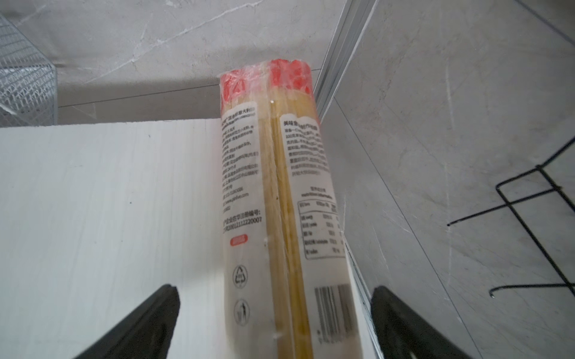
camera depth of the red-ended white-labelled bag seen at (273, 186) ... 12.7 cm
the surface at (97, 86) depth estimate ... 31.3 cm
camera depth of the surface at (76, 36) ... 25.6 cm
the surface at (40, 49) distance from viewpoint ... 25.4 cm
farthest of the surface at (368, 181) and the surface at (495, 105) ... the surface at (368, 181)
the surface at (207, 24) depth value ... 29.0 cm
